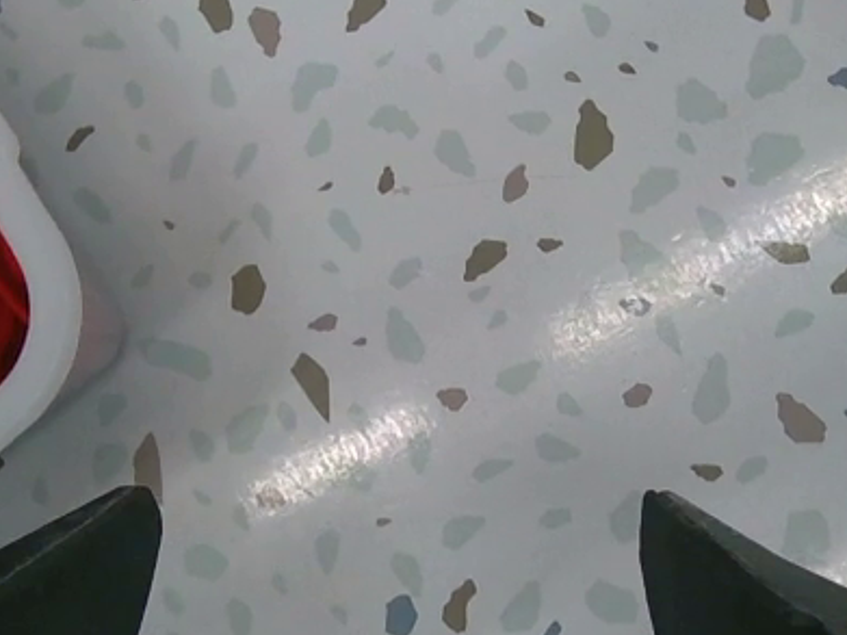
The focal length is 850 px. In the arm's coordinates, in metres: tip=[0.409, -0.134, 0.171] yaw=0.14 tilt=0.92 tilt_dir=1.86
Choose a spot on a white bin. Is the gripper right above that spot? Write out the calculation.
White bin: pixel (74, 326)
Where the gripper would land: (498, 464)
Gap right in the image ≈ -0.101 m
Gap up in the image ≈ 0.040 m
Image right, in the arm's axes = (cos(yaw), sin(yaw)) = (cos(0.14), sin(0.14)) = (0.990, 0.140)
Image up, in the arm's axes = (-sin(yaw), cos(yaw)) = (-0.140, 0.990)
Move = gap right × image right + gap up × image up = -0.101 × (0.990, 0.140) + 0.040 × (-0.140, 0.990) = (-0.106, 0.025) m
Target = tip + move = (0.409, -0.134) + (-0.106, 0.025) = (0.303, -0.109) m
Length of the move = √((-0.106)² + 0.025²) = 0.109 m
Lined up (within 0.02 m)? 0.109 ≥ 0.02, so no
